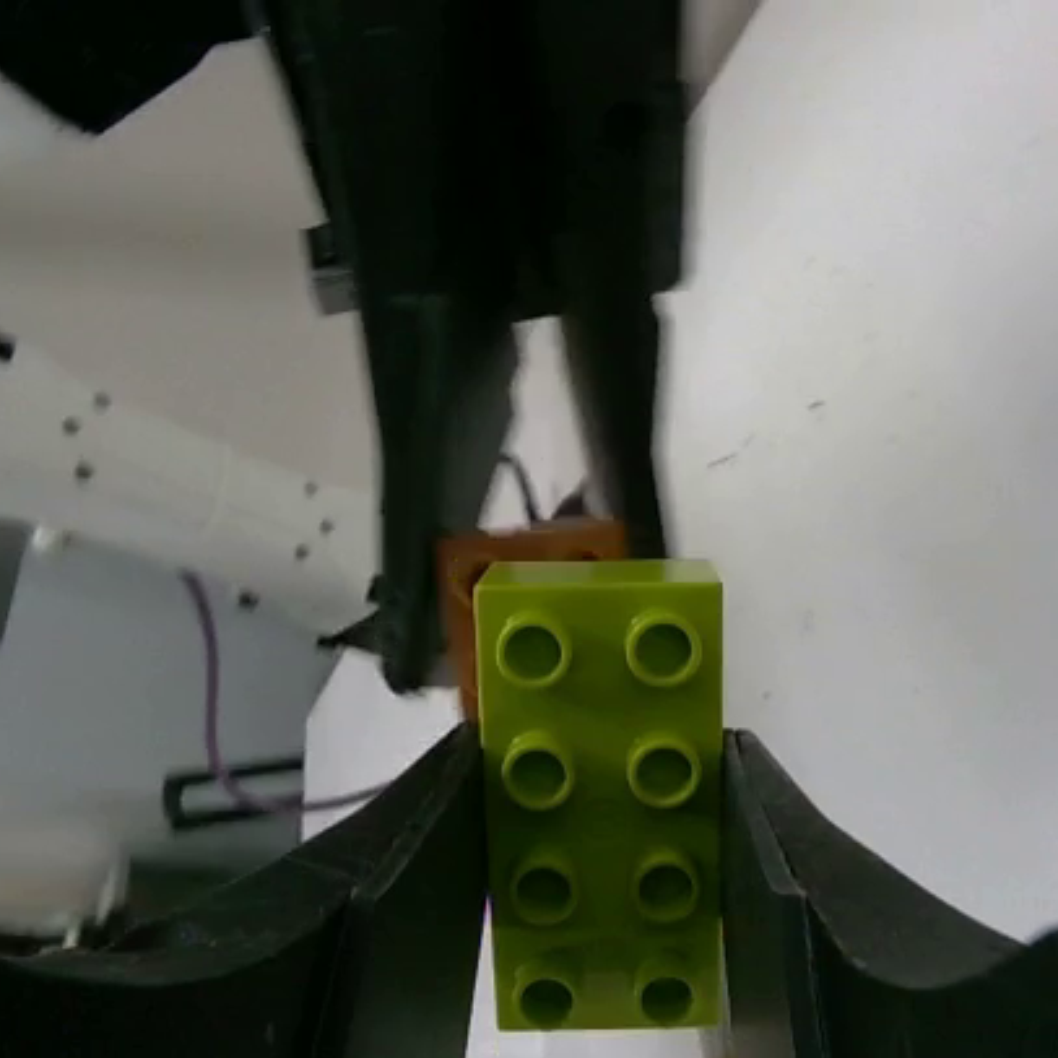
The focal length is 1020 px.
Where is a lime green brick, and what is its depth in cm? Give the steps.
Pixel: (599, 651)
Endpoints: (599, 562), (599, 1028)
Span in the image = 1028 - 562 = 466 px
Actual span ≈ 6.6 cm
Depth = focal length * actual span / span in the image = 1020 * 6.6 / 466 = 14.4 cm
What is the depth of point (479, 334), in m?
0.172
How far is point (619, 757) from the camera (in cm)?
13.6
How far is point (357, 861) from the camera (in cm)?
9.3
